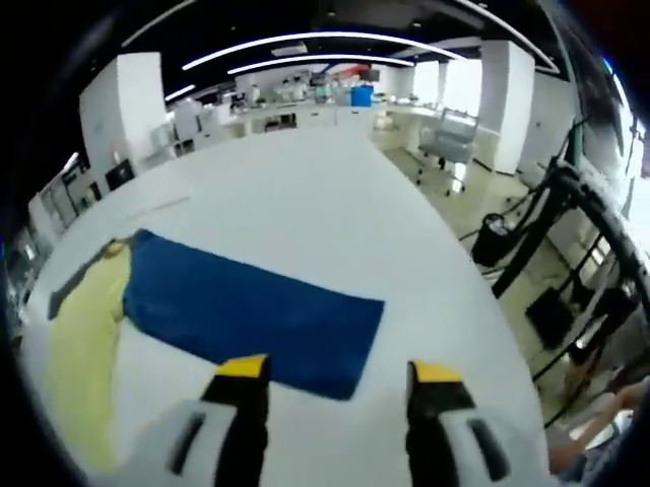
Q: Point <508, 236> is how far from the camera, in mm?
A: 1000
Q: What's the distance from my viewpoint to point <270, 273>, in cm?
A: 21.2
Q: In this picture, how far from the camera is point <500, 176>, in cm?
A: 258.6
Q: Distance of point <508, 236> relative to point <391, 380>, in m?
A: 1.377
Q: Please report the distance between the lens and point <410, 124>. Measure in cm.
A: 238.2
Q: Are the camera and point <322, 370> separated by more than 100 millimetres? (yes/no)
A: Yes
